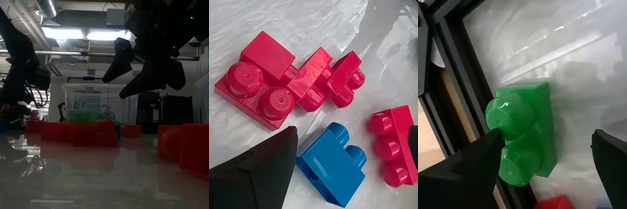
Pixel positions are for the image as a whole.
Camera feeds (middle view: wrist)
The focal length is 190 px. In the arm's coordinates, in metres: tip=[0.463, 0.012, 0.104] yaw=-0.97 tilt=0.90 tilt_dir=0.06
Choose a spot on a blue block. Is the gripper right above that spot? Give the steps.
Blue block: pixel (331, 165)
Going straight down, the gripper lands at: (301, 151)
Offset right in the image: about 0.028 m
Offset up in the image: about -0.011 m
Image right, in the arm's axes = (cos(yaw), sin(yaw)) = (cos(-0.97), sin(-0.97)) = (0.565, -0.825)
Image up, in the arm's axes = (-sin(yaw), cos(yaw)) = (0.825, 0.565)
Move = offset right * image right + offset up * image up = 0.028 * (0.565, -0.825) + (-0.011) * (0.825, 0.565) = (0.007, -0.029) m
Target = tip + move = (0.463, 0.012) + (0.007, -0.029) = (0.470, -0.017) m
Length of the move = sqrt(0.007^2 + (-0.029)^2) = 0.030 m
Lined up (within 0.02 m)? 0.030 >= 0.02, so no
